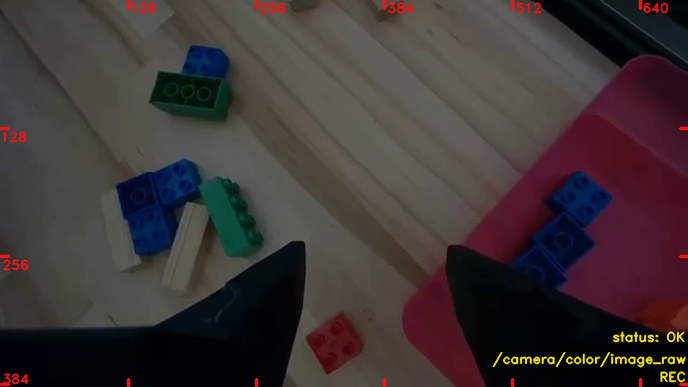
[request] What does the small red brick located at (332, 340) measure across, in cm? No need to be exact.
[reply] 4
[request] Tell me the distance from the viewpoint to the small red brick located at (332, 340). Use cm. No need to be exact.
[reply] 26
